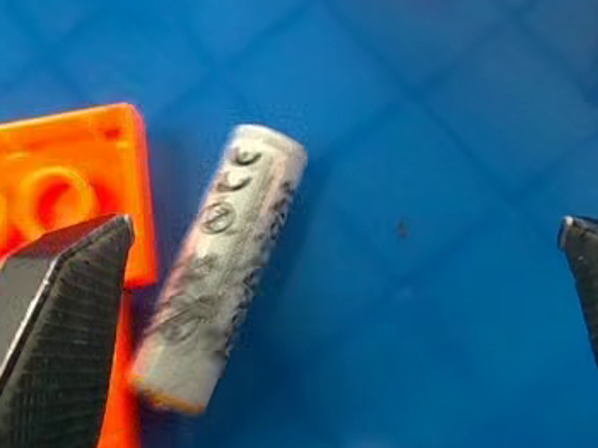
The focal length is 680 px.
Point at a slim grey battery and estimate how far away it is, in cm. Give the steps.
Pixel: (209, 289)
Edges: (161, 405), (275, 132)
Size in pixels = sqrt((275 - 161)**2 + (405 - 132)**2) = 296 px
Physical size ~ 4.7 cm
Depth = focal length * physical size / size in pixels = 680 * 4.7 / 296 = 10.8 cm
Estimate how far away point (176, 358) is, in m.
0.104
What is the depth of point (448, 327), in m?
0.113
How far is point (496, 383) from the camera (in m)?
0.109
